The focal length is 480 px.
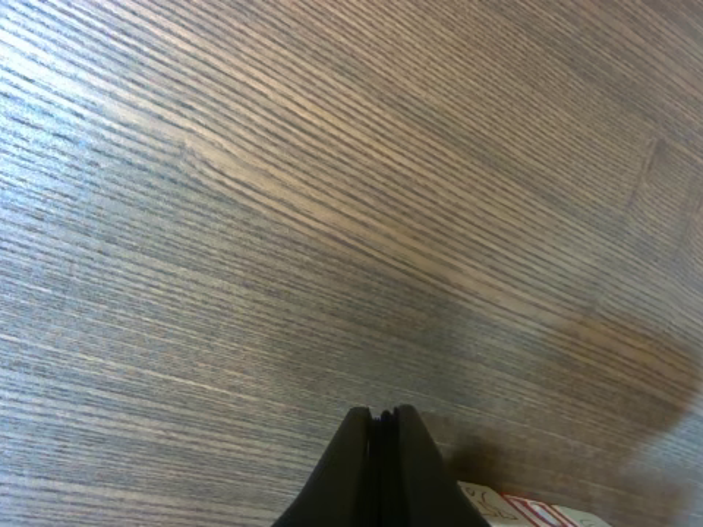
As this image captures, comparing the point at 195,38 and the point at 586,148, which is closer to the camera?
the point at 195,38

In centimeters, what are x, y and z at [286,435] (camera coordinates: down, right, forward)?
(5.6, -2.1, 15.5)

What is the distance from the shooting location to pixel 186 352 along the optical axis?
0.144 m

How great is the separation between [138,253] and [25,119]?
0.144 feet

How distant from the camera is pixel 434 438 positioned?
0.171 m

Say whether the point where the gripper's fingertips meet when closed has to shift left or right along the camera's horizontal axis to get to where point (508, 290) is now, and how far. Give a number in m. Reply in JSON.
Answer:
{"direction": "right", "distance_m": 0.054}

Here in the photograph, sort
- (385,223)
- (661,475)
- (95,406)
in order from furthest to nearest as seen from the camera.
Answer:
1. (661,475)
2. (385,223)
3. (95,406)

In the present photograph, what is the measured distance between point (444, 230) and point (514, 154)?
0.041 m

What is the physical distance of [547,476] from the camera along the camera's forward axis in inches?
7.42

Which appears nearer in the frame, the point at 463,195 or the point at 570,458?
the point at 463,195

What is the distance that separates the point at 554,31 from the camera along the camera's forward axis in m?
0.176

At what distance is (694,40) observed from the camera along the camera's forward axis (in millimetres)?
199

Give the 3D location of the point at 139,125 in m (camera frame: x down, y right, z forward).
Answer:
(-0.039, -0.059, 0.137)

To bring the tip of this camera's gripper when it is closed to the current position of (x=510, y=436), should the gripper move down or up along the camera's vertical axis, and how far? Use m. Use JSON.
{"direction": "down", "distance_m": 0.034}

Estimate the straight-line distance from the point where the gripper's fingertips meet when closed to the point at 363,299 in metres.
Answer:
0.068

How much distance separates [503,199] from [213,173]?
0.335 feet

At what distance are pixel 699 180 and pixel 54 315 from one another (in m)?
0.255

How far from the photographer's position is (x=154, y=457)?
14.4 centimetres

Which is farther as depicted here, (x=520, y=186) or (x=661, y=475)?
(x=661, y=475)

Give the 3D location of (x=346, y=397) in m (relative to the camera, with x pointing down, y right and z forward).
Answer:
(0.045, -0.001, 0.160)

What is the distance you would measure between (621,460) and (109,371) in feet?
0.676

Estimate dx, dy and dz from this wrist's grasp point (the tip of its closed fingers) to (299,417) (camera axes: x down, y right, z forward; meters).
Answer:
(0.016, -0.023, 0.061)

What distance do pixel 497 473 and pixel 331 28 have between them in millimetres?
171

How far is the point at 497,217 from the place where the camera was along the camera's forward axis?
0.174 m

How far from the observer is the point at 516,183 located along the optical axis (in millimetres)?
175

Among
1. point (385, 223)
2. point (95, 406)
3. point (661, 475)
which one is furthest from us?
point (661, 475)

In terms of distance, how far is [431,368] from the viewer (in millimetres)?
169
